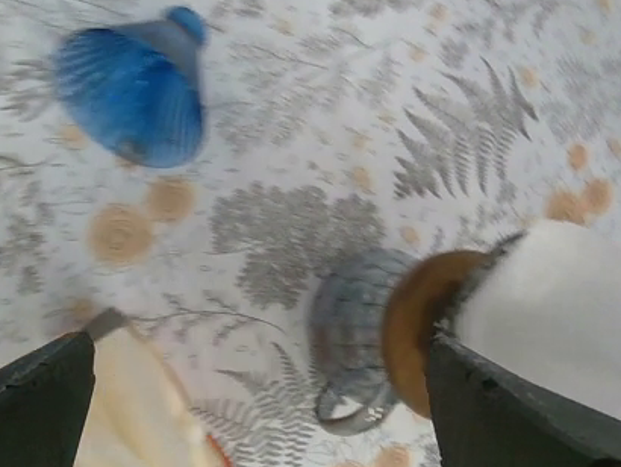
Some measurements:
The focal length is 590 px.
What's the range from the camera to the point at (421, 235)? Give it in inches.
18.1 inches
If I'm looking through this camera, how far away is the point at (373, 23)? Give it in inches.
18.1 inches
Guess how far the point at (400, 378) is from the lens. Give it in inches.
12.6 inches
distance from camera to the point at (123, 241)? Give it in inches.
14.6 inches
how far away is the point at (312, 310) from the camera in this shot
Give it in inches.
16.5 inches
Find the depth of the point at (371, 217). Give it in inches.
17.5 inches
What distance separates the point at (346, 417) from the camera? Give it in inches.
16.3 inches
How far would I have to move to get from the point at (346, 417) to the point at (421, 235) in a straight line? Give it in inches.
5.8 inches
